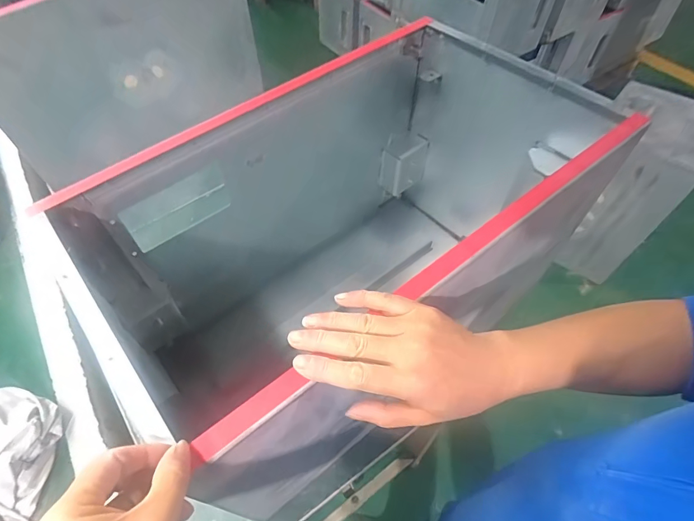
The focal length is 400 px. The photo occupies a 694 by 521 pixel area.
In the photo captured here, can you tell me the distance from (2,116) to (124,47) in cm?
24.3

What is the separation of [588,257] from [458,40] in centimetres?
109.9

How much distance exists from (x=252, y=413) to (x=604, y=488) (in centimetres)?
21.3

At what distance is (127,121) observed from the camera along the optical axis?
2.641 feet

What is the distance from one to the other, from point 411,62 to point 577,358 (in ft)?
1.513

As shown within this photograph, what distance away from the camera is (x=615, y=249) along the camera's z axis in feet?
4.460

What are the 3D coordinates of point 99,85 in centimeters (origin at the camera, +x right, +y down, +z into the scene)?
(-45.3, -31.3, 73.7)

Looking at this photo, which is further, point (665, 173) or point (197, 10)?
point (665, 173)

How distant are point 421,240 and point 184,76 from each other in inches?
24.43

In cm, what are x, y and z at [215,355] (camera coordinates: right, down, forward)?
(-21.0, 15.3, 61.3)

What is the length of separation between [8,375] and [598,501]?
745 millimetres

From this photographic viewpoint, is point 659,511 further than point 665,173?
No

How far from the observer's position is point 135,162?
40.2 centimetres

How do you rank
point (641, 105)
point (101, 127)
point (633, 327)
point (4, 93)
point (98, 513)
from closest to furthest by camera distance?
1. point (98, 513)
2. point (633, 327)
3. point (4, 93)
4. point (101, 127)
5. point (641, 105)

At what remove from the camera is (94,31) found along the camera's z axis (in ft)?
2.295

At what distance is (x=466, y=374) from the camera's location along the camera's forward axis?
0.857 ft

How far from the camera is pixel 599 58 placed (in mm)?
1973

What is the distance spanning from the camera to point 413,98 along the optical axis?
25.17 inches

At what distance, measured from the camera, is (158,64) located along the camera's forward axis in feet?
2.706

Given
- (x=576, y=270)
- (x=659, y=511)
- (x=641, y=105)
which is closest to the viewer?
(x=659, y=511)

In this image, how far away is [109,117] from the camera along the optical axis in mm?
771

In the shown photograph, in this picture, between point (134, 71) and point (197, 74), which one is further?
point (197, 74)

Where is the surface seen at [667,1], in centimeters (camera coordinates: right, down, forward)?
(132.4, -106.1, 191.0)
